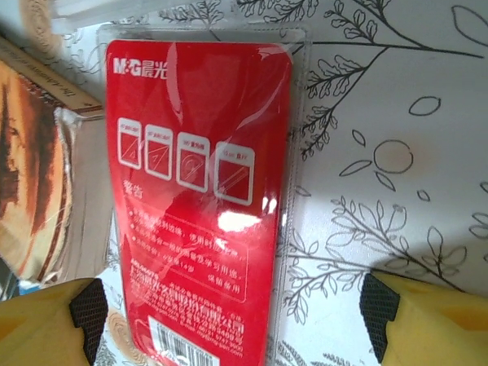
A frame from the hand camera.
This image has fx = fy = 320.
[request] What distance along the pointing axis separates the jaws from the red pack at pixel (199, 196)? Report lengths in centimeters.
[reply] 3 cm
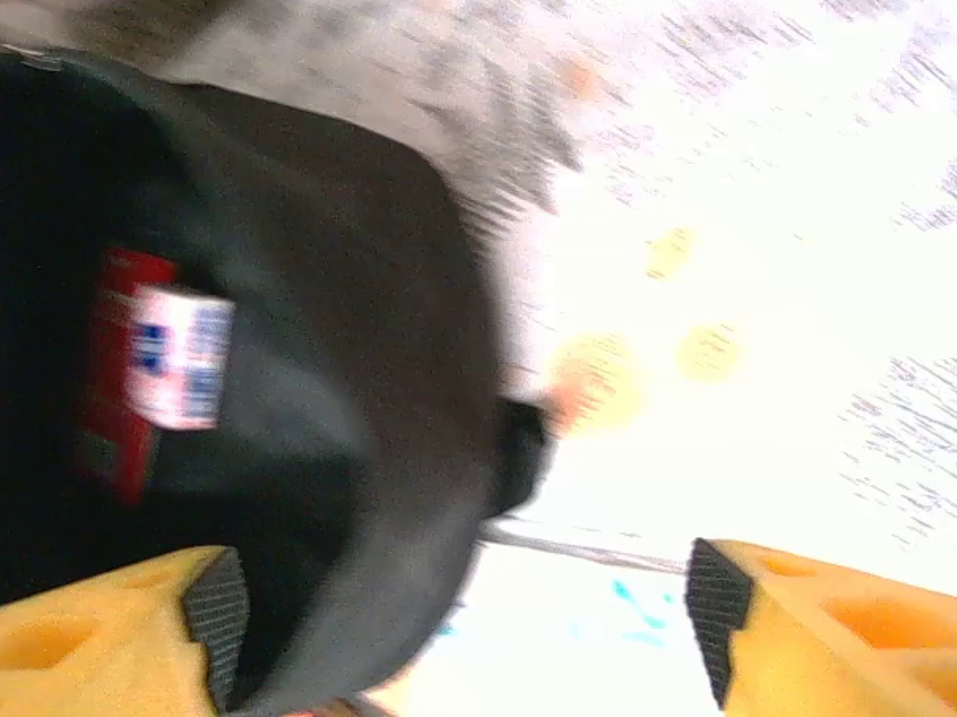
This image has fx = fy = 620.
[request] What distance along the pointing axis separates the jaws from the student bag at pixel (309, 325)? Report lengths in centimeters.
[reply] 8 cm
